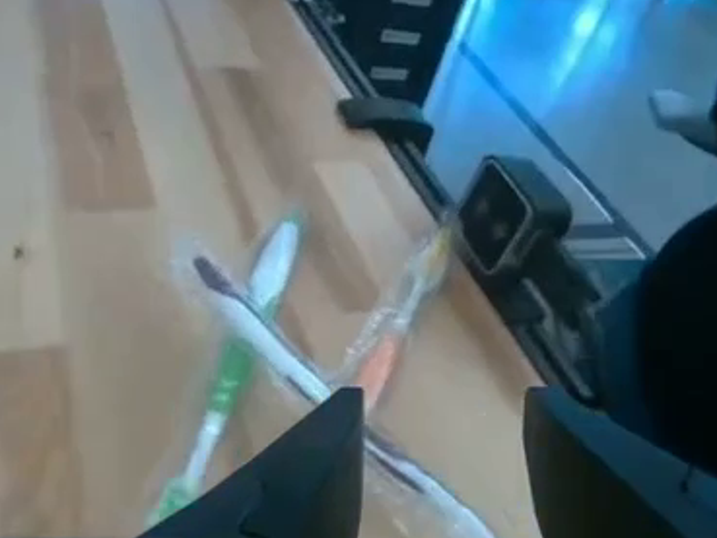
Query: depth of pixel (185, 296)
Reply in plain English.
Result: In camera coordinates, pixel (185, 296) has a depth of 26.2 centimeters.
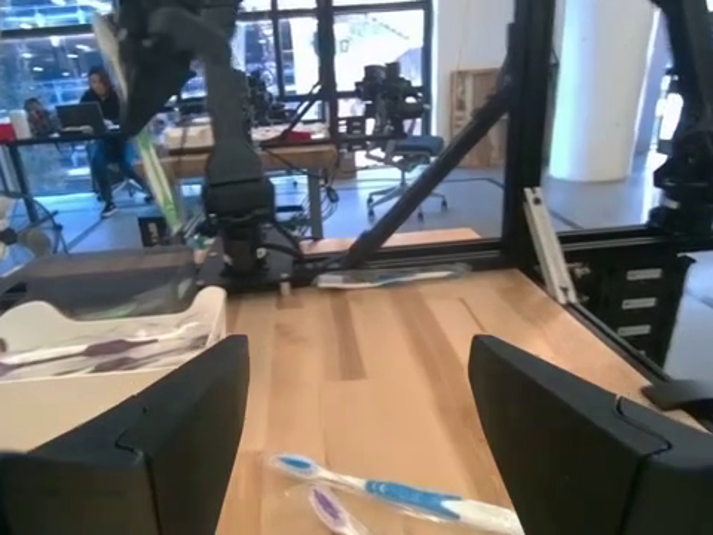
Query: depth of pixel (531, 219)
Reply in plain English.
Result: In camera coordinates, pixel (531, 219) has a depth of 60.7 centimeters.
